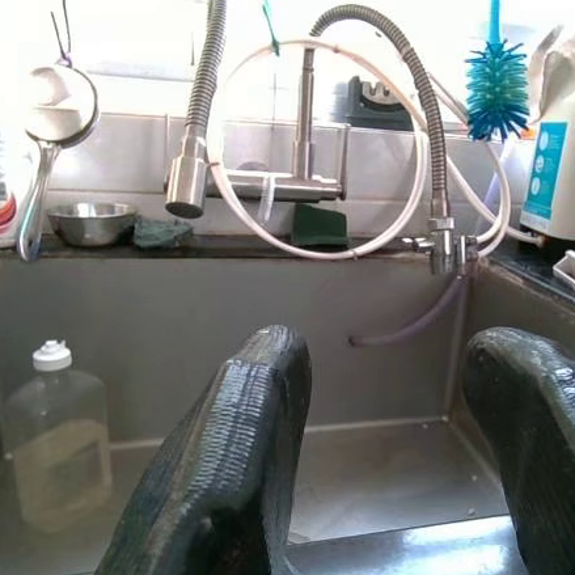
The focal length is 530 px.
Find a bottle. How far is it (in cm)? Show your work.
Position in the image: (58, 431)
Edges: (49, 341), (62, 528)
Apparent size = sqrt((62 - 49)^2 + (528 - 341)^2) = 187 px
Real size: about 17.1 cm
Distance from the camera = focal length * real size / apparent size = 530 * 17.1 / 187 = 48.5 cm
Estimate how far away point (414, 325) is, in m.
0.62
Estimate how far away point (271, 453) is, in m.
0.07
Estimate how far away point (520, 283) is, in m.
0.53
